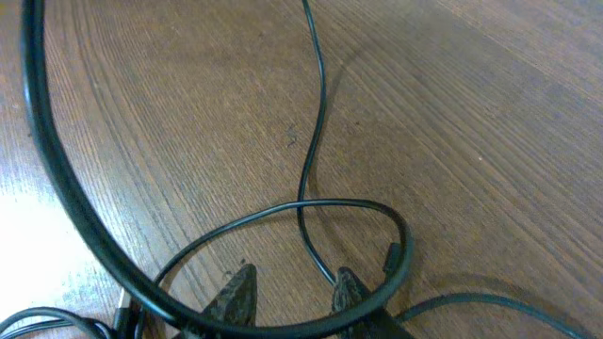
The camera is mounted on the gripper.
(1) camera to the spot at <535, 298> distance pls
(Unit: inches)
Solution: It's about 5.7 in away.
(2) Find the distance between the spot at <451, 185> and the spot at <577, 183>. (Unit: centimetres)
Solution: About 6.8 cm, straight-line.
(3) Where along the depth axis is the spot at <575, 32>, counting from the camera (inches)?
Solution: It's roughly 8.8 in from the lens.
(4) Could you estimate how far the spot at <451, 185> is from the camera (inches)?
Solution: That's 6.9 in.
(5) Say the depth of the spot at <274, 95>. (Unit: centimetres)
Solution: The depth is 22.2 cm.
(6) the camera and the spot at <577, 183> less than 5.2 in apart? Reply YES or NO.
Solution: NO
